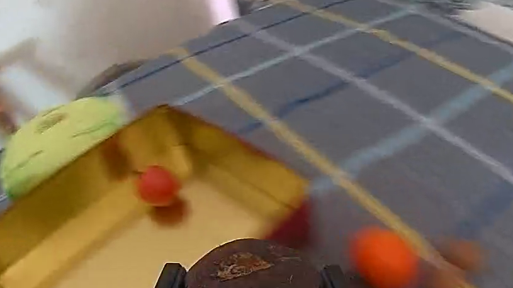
### Rotate the picture 270 degrees clockwise. Does the orange fruit at x=383, y=258 end up above or below the red fruit at x=155, y=185?
above

### Towing the orange fruit at x=383, y=258 and the red fruit at x=155, y=185 away from the lens together, is the orange fruit at x=383, y=258 the trailing one?
yes

### To lose sight of the orange fruit at x=383, y=258 as quickly as possible by panning, which way should the camera go, left or right?
left

### To focus on the red fruit at x=155, y=185 instead of the orange fruit at x=383, y=258, should a photographer set the lens farther or nearer?
farther

